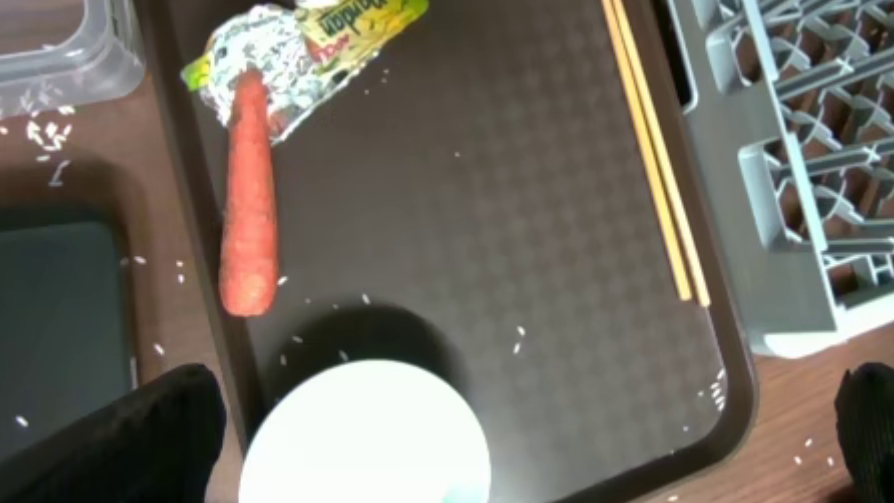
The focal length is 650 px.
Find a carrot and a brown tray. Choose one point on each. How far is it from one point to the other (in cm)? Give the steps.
Carrot: pixel (249, 199), depth ~ 34.3 cm
Brown tray: pixel (530, 169), depth ~ 40.7 cm
Offset across the image ~ 14.9 cm
Depth offset = 40.7 - 34.3 = 6.4 cm
Total distance = sqrt(offset across the image**2 + depth offset**2) = sqrt(14.9**2 + 6.4**2) = 16.2 cm
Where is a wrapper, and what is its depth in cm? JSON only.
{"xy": [319, 37], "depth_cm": 37.2}
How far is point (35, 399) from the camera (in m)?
0.324
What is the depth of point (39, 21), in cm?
34.9
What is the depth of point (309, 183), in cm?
37.3
